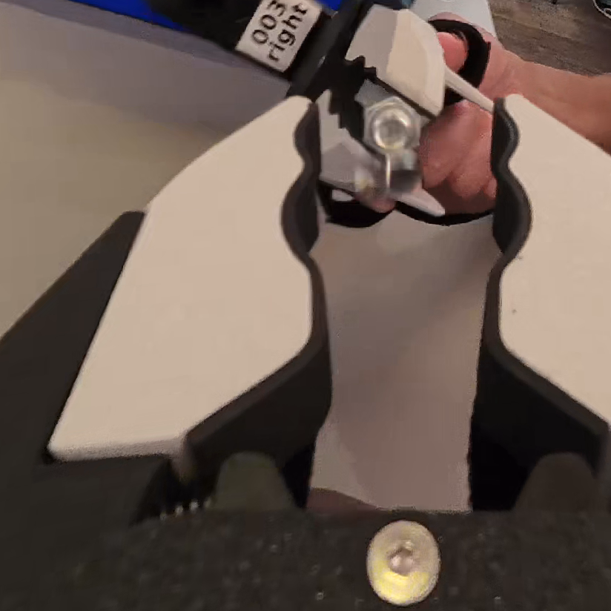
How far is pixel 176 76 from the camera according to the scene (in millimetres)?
432

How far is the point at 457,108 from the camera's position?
0.812 ft

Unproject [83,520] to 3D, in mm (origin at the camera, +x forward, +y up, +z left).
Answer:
(67, -18, 19)

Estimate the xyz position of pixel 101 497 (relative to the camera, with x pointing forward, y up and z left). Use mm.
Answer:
(68, -16, 19)

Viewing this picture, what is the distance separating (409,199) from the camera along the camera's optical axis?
0.211 m

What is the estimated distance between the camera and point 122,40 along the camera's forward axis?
0.444 metres

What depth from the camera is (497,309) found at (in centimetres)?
7.6

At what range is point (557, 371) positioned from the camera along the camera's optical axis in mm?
69

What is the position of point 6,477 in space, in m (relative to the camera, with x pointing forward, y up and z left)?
(0.071, -0.015, 0.028)

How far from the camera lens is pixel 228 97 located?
43.1 cm

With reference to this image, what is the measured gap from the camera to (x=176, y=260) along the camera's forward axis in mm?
89

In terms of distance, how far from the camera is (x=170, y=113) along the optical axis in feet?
1.333
